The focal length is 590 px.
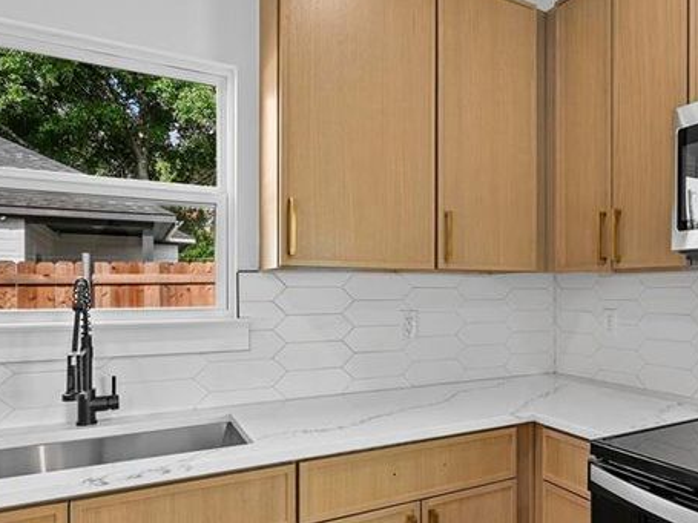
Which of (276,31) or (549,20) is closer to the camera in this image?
(276,31)

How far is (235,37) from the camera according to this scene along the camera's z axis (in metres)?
2.18

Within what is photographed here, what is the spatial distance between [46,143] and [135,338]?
0.64 m

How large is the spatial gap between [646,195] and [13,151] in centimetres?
190

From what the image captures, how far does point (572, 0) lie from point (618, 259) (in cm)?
99

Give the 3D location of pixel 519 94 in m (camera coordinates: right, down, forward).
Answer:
(0.64, -0.62, 2.17)

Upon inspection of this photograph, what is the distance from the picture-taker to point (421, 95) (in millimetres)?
2011

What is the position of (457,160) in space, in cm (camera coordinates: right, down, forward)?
(39, -35, 206)

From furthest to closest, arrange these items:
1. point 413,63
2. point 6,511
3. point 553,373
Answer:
point 553,373, point 413,63, point 6,511

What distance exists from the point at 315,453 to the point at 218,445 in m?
0.48

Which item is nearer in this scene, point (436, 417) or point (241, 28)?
point (436, 417)

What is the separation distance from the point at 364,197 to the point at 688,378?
1267 millimetres

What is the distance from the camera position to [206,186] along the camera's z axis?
86.1 inches

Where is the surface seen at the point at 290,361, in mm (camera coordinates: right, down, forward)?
(-187, 358, 2169)

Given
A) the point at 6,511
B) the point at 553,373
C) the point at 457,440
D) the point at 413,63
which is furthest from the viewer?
the point at 553,373

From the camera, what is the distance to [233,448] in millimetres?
1539

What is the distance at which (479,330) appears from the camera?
7.99ft

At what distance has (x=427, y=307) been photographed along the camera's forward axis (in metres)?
2.35

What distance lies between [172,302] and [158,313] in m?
0.06

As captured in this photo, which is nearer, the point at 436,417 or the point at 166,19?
the point at 436,417

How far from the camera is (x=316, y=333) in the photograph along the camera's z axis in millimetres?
2210

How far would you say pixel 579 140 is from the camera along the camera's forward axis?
2.03 m

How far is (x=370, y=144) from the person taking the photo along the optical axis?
1.94 meters
